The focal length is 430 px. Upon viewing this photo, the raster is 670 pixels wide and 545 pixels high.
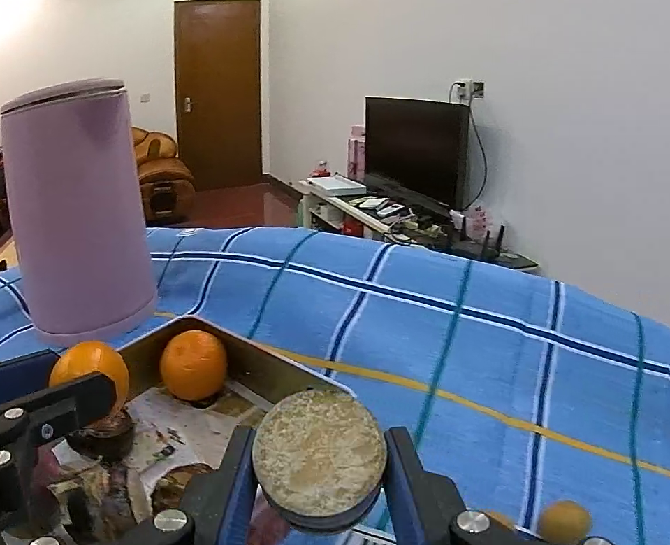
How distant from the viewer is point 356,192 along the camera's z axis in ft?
7.36

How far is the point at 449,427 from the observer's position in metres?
0.25

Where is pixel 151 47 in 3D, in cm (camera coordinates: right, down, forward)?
(-174.0, -227.3, 353.1)

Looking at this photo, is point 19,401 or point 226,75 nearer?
point 19,401

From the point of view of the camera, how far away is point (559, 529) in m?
0.17

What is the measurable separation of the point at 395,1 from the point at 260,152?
262.1cm

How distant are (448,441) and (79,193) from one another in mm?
330

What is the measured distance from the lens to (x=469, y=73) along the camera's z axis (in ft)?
5.45

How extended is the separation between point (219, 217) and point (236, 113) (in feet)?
4.62

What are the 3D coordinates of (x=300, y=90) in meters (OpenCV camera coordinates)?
(-0.274, -1.520, 3.343)

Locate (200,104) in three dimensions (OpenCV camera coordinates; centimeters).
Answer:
(-131.5, -171.2, 392.6)

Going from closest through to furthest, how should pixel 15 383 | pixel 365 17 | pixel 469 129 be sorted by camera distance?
1. pixel 15 383
2. pixel 469 129
3. pixel 365 17

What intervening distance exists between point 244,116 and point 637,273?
12.849 feet

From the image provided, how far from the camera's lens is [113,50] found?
11.064 ft

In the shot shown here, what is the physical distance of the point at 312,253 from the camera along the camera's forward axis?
39.0cm

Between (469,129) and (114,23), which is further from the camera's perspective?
(114,23)

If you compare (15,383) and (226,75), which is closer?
(15,383)

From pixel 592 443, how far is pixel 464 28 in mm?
1875

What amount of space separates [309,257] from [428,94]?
72.38 inches

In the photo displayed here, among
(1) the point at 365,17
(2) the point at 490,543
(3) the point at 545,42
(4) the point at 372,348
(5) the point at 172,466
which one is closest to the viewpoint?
(2) the point at 490,543

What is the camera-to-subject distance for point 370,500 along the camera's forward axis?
0.312ft

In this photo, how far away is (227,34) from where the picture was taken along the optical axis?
3.77m

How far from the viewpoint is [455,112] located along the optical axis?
160.4cm
